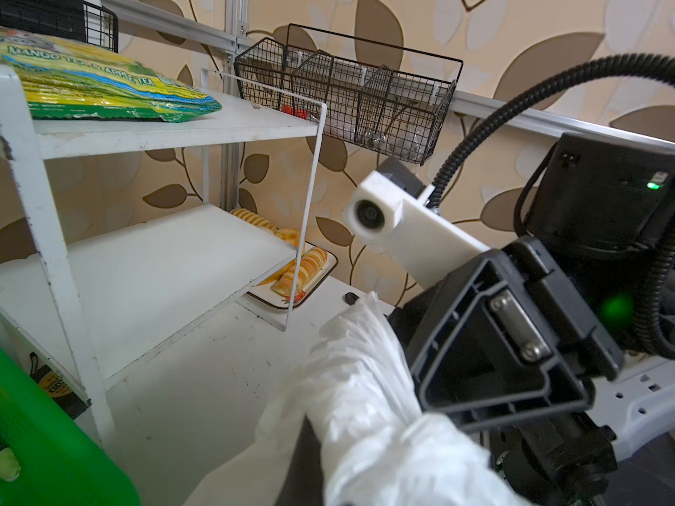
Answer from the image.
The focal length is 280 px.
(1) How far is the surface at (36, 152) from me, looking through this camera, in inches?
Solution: Maybe 5.1in.
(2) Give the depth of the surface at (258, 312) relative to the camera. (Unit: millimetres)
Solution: 537mm.
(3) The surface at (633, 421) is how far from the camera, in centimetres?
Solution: Somewhere near 28.7cm.
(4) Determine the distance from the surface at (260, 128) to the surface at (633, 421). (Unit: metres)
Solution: I get 0.451m.
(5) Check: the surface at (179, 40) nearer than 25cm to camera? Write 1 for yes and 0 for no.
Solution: 0
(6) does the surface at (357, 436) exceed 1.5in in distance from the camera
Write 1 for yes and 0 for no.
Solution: 1
